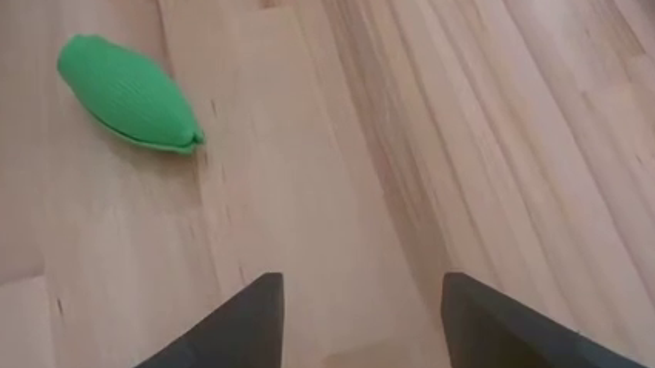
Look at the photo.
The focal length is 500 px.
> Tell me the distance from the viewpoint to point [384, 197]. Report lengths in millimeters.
about 317 millimetres
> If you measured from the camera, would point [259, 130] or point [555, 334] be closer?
point [555, 334]
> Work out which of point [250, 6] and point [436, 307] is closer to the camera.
point [436, 307]
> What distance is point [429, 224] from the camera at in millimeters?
about 314 millimetres
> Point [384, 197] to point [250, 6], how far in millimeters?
about 169 millimetres
